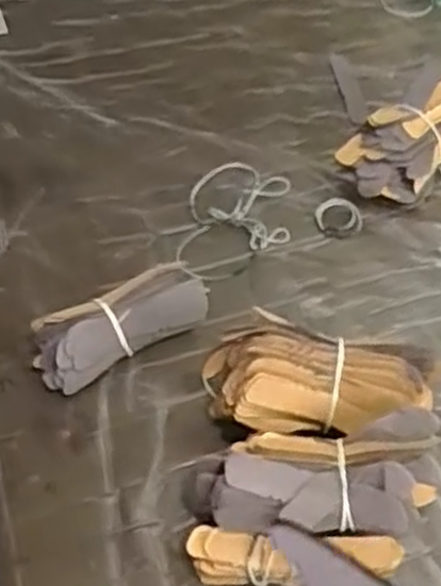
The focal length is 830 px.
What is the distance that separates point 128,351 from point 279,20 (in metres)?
0.370

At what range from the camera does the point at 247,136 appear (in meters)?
0.623

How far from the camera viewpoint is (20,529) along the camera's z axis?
43.1 cm

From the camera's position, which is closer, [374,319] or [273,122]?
[374,319]

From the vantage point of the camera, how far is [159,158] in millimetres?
605

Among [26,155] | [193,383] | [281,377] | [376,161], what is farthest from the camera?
[26,155]

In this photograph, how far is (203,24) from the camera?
715 millimetres

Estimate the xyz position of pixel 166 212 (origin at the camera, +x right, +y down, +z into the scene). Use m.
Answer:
(-0.037, -0.056, 0.576)

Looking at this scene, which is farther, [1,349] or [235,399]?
[1,349]

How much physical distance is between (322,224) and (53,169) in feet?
0.647

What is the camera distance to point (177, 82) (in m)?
0.665

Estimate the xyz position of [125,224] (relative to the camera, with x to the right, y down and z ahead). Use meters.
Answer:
(-0.064, -0.047, 0.566)

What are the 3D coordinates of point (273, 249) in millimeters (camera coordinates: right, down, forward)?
(35, -29, 547)

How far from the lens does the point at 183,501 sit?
0.437m

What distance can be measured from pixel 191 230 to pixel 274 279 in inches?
2.76

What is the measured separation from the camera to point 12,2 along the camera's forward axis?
74.0 cm

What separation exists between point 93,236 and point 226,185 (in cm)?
10.0

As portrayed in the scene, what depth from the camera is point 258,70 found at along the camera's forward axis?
67.3 cm

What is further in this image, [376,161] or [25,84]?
[25,84]

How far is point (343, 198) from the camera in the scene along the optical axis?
22.61 inches

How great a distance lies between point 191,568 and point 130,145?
32.3 cm

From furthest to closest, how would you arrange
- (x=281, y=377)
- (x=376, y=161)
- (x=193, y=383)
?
(x=376, y=161) > (x=193, y=383) > (x=281, y=377)

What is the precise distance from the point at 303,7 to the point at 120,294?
37.8 cm
